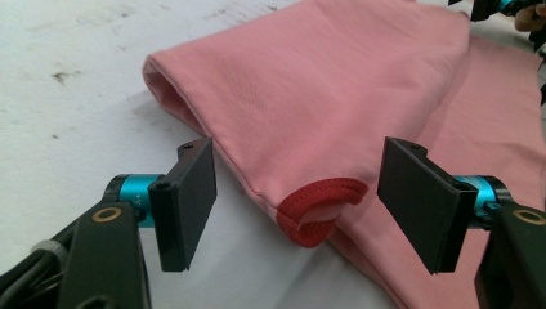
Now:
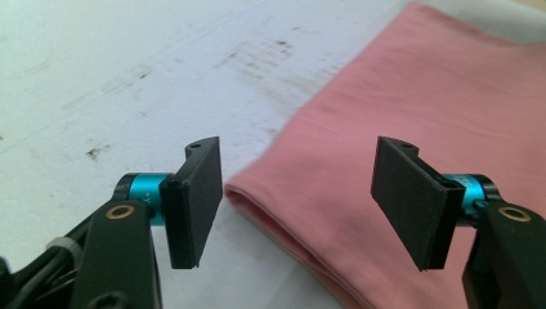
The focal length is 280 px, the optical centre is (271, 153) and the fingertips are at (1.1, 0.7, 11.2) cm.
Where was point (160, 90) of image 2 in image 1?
[142, 30]
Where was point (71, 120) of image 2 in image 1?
[36, 42]
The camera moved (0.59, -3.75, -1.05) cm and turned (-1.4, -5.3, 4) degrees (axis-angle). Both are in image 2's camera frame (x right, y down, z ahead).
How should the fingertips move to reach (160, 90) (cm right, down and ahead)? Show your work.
Same point in image 1: (142, 30)
Lens distortion: small
Without the rotation = (142, 30) rotated by (1.4, 5.3, -4) degrees = (163, 35)
Parallax in y = 35 - 90 = -55 px
Pixels from centre = 35 - 153 = -118 px
Depth = (focal length · move down - pixels from centre · move ahead) / parallax = (280 · (-3.75) - (-118) · (-1.05)) / (-55) = (-1050 - 123.9) / (-55) = -1173.9 / (-55) = 21.3 cm
Right of the camera = (x - centre x) · depth / focal length = (160 - 271) · 21.3 / 280 = -8.4 cm
Down from the camera = (y - centre y) · depth / focal length = (90 - 153) · 21.3 / 280 = -4.8 cm
Offset = (right, down, depth) - fingertips = (-8.4, -4.8, 21.3) - (1.1, 0.7, 11.2) = (-9.5, -5.5, 10.1) cm
Would the fingertips close on that exact spot? no
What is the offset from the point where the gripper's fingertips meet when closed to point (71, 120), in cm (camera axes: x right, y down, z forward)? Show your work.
Same point in image 1: (36, 42)
Lens distortion: small
Without the rotation = (36, 42) rotated by (1.4, 5.3, -4) degrees = (69, 57)
Parallax in y = 57 - 120 = -63 px
Pixels from centre = 57 - 153 = -96 px
Depth = (focal length · move down - pixels from centre · move ahead) / parallax = (280 · (-3.75) - (-96) · (-1.05)) / (-63) = (-1050 - 100.8) / (-63) = -1150.8 / (-63) = 18.3 cm
Right of the camera ≈ -13.3 cm
Down from the camera ≈ -2.2 cm
Offset = (right, down, depth) - fingertips = (-13.3, -2.2, 18.3) - (1.1, 0.7, 11.2) = (-14.4, -2.9, 7.1) cm
Would the fingertips close on that exact spot? no
